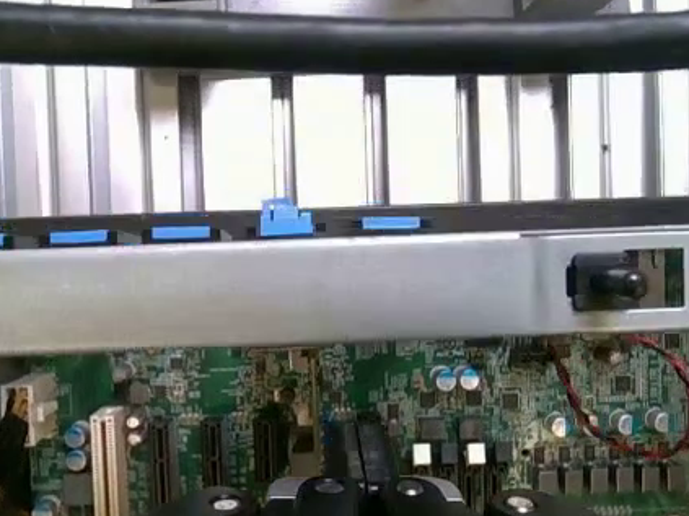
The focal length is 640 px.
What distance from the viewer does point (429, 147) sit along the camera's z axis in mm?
278

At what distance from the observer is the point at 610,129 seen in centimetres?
28.5

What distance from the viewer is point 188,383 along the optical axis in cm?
25.1

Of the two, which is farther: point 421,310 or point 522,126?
point 522,126

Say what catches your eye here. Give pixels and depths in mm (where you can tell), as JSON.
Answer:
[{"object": "thick black cable", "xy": [307, 38]}, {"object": "board", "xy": [502, 375], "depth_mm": 260}]

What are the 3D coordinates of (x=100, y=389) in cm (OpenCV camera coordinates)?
(-9.7, 5.3, 24.9)

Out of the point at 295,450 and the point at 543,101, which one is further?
the point at 543,101

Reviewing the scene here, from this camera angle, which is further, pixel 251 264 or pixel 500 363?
pixel 500 363

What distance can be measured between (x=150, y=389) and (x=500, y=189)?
168 mm

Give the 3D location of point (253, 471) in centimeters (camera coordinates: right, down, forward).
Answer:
(-3.7, 8.6, 25.3)

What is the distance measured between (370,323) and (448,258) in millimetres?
16

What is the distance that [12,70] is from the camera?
0.263m

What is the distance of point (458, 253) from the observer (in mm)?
104

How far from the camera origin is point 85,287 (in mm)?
99

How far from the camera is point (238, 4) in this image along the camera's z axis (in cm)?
26.6

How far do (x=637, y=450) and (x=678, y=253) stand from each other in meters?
0.184

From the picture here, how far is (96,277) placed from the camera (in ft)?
0.324

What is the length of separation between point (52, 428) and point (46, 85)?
14.2 centimetres
